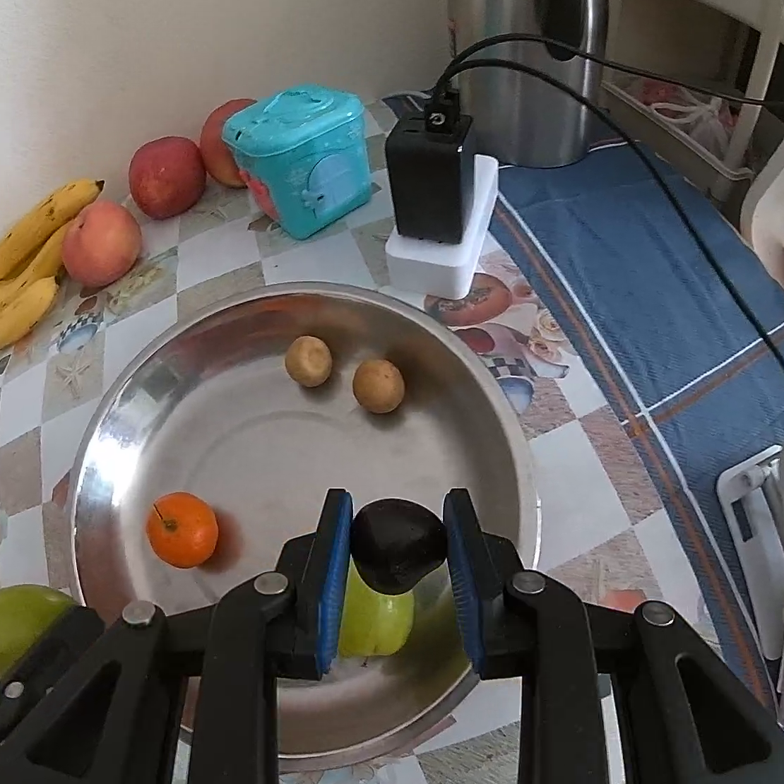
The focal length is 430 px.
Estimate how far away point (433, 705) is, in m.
0.129
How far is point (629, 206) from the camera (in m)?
0.277
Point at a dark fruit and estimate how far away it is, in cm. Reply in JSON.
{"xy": [396, 535], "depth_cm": 11.2}
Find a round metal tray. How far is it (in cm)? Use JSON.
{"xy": [208, 413], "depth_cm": 23.2}
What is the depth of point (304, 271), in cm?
27.7
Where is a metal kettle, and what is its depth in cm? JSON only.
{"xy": [518, 123], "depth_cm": 28.2}
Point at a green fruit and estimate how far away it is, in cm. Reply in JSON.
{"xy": [377, 621], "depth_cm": 14.5}
